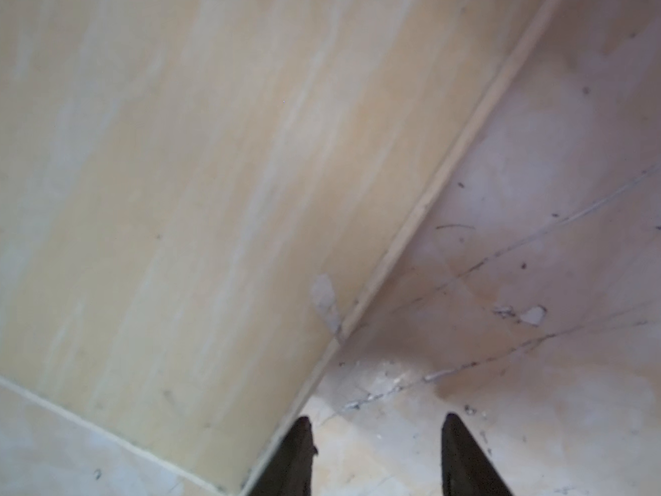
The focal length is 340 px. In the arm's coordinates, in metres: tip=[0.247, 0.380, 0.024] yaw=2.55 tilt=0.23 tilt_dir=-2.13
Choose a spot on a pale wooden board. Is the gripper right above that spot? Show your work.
Pale wooden board: at (177, 131)
Where the gripper would land: (374, 403)
Gap right in the image ~ -0.052 m
Gap up in the image ~ 0.079 m
Image right, in the arm's axes = (cos(yaw), sin(yaw)) = (cos(2.55), sin(2.55)) = (-0.830, 0.558)
Image up, in the arm's axes = (-sin(yaw), cos(yaw)) = (-0.558, -0.830)
Move = gap right * image right + gap up * image up = -0.052 * (-0.830, 0.558) + 0.079 * (-0.558, -0.830) = (-0.001, -0.095) m
New position = tip + move = (0.247, 0.380) + (-0.001, -0.095) = (0.246, 0.285) m
Length of the move = sqrt((-0.001)**2 + (-0.095)**2) = 0.095 m
Lined up (within 0.02 m)? 0.095 >= 0.02, so no
